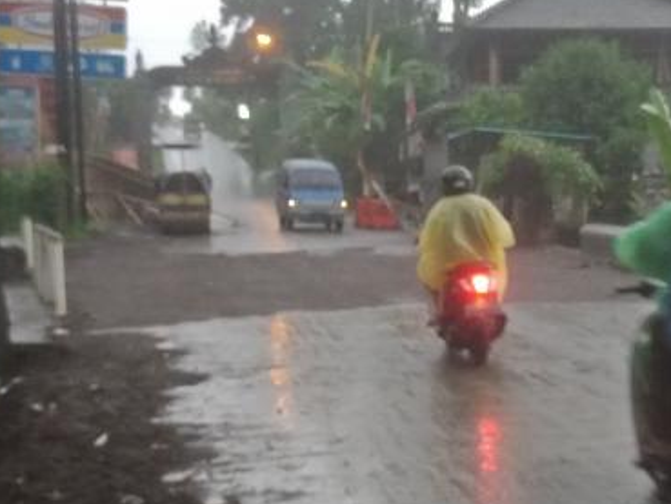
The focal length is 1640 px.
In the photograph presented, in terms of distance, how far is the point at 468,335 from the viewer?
12.7 meters

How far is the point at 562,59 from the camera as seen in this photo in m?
35.8

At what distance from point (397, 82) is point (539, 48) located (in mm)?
7973

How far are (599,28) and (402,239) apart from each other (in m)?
9.64

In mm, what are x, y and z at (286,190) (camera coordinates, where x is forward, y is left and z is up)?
(44280, 1277, 1637)

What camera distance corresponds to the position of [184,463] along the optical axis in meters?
9.07

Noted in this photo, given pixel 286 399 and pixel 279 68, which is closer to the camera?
pixel 286 399

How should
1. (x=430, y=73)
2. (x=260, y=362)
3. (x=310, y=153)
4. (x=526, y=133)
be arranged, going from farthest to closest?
1. (x=310, y=153)
2. (x=430, y=73)
3. (x=526, y=133)
4. (x=260, y=362)

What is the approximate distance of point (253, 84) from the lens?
58052 millimetres

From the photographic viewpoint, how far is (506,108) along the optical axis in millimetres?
38207

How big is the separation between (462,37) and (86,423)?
36.8 metres

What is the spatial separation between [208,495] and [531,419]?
266 cm

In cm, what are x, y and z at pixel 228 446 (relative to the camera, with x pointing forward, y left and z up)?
(957, 61, -112)

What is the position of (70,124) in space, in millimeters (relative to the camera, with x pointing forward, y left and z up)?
(40416, 6260, 3016)

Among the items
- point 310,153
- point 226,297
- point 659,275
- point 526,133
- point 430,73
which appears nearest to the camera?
point 659,275

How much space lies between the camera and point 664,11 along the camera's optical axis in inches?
1765

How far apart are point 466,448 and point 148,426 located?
2.25 metres

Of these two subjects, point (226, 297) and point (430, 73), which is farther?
point (430, 73)

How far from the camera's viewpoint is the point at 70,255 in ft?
103

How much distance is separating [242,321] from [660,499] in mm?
10108

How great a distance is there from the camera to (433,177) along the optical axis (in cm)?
4766

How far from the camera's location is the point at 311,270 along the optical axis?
25545mm

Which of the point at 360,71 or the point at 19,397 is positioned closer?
the point at 19,397
